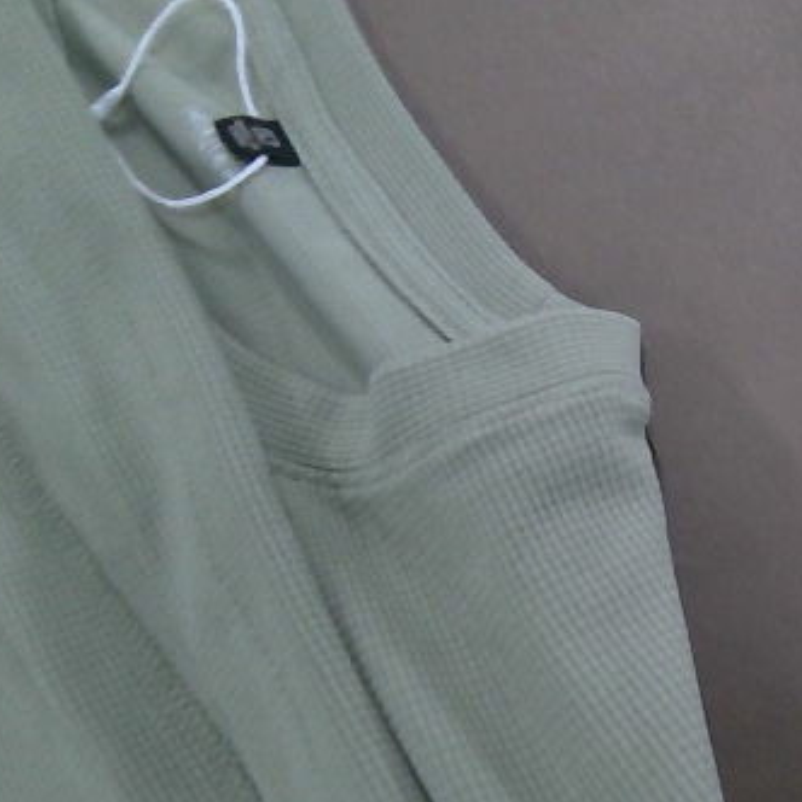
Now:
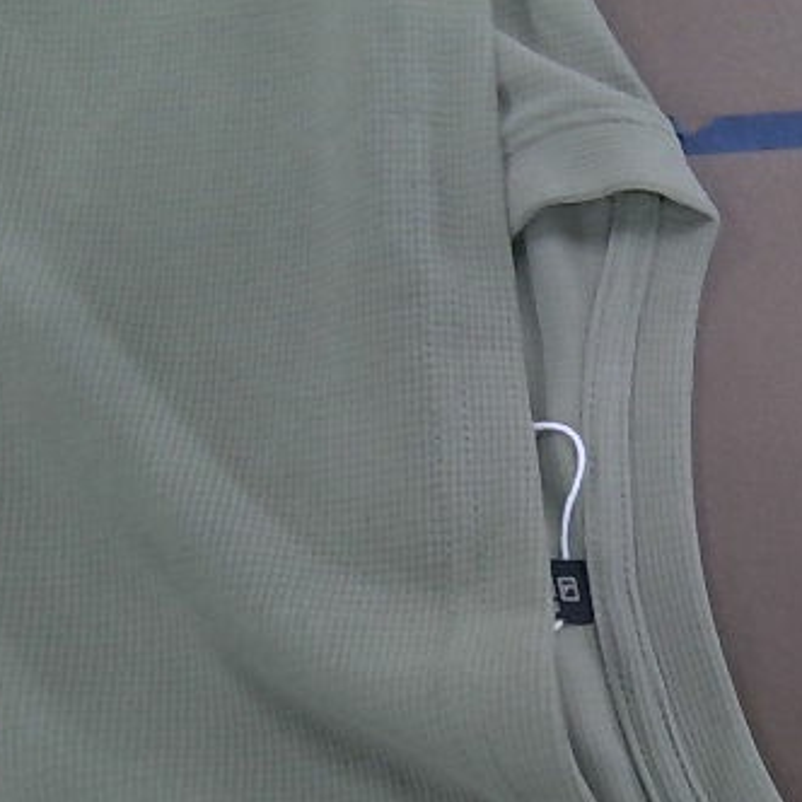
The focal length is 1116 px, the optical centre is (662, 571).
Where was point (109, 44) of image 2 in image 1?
out of view
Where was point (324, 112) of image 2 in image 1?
out of view
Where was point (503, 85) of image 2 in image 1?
out of view
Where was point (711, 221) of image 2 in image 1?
out of view
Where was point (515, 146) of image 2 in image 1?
out of view
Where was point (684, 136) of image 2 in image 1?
out of view
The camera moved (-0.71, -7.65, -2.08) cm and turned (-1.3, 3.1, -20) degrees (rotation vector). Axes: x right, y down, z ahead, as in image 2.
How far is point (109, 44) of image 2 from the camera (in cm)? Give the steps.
Match in image 1: out of view, so can't triangulate
Estimated depth ≈ 28.2 cm
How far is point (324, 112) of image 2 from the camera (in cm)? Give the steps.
Match in image 1: out of view, so can't triangulate
Estimated depth ≈ 27.5 cm
